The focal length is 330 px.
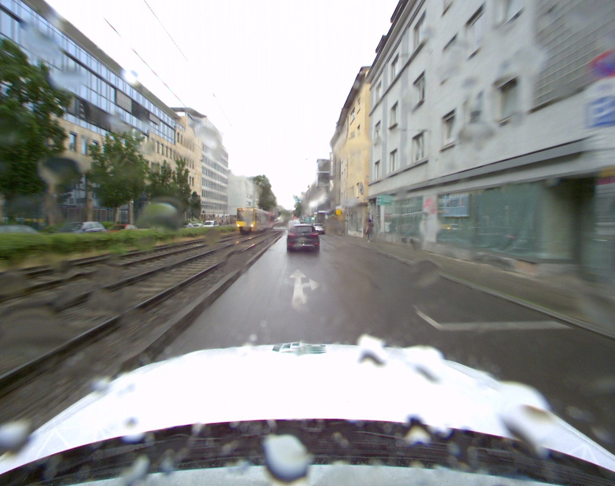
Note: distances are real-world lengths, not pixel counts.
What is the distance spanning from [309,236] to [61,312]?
38.5 feet

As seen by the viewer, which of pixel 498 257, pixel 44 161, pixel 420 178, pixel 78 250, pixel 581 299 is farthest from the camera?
pixel 44 161

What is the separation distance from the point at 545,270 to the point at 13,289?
1309cm

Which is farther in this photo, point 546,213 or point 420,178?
point 420,178

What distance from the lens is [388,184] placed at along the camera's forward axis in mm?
22452

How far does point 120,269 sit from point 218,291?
5309mm

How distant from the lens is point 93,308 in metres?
6.03

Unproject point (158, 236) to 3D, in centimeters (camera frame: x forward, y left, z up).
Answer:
(1999, 935, 41)

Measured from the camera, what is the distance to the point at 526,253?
907cm

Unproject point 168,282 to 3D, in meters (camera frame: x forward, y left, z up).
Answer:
(8.90, 3.86, -1.06)

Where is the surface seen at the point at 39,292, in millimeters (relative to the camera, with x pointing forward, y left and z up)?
(7007, 5910, -1067)

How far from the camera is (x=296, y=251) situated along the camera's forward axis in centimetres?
1701

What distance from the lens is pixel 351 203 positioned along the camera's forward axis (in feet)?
109

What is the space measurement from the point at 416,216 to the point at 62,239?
52.2 feet

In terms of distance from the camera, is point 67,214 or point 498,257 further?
point 67,214

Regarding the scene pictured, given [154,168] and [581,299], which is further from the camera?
[154,168]

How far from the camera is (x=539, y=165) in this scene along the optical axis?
8.40 metres

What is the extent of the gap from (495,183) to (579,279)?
3386mm

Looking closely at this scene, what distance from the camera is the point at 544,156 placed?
8017 mm

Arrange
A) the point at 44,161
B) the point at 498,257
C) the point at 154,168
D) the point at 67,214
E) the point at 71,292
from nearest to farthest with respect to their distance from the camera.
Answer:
the point at 71,292 < the point at 498,257 < the point at 44,161 < the point at 67,214 < the point at 154,168

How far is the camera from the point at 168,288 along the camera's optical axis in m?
7.94

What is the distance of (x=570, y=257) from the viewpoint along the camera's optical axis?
874 centimetres

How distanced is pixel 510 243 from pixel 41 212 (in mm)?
31989
